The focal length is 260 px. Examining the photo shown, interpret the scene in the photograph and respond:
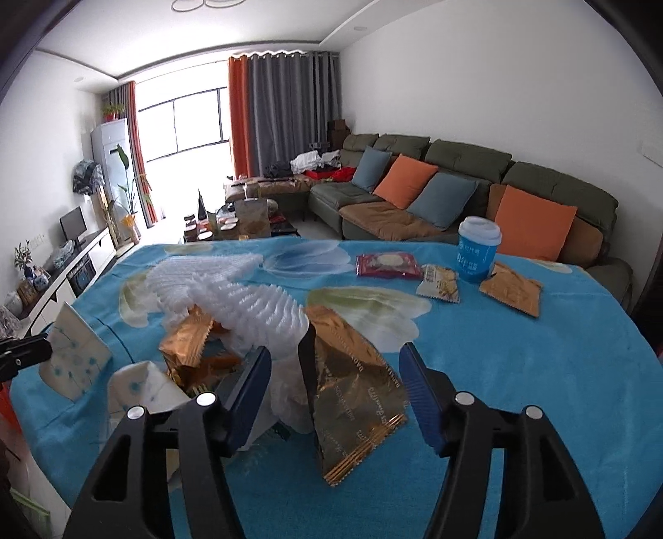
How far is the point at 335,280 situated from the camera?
0.304 meters

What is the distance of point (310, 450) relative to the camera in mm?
140

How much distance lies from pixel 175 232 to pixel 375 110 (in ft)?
9.178

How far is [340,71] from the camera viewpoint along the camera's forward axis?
9.111 feet

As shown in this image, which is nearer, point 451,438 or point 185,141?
point 451,438

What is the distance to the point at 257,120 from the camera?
282.8 centimetres

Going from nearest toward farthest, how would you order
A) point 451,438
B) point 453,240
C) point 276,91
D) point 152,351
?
point 451,438, point 152,351, point 453,240, point 276,91

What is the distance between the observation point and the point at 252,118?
280.0 cm

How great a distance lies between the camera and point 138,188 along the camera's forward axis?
8.184 ft

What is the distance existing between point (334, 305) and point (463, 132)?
1910mm

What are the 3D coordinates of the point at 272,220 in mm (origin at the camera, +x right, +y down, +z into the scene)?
(-345, -379, 1385)

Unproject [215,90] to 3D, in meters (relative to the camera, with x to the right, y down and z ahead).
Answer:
(-1.712, -2.842, 2.555)

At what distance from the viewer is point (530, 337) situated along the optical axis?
0.206m

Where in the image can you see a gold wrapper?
(352, 385)

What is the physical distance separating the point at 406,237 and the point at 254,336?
117.0cm

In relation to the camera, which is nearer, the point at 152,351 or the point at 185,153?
the point at 152,351

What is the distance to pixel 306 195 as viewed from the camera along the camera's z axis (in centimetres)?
233.8

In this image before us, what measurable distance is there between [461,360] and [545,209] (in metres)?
1.105
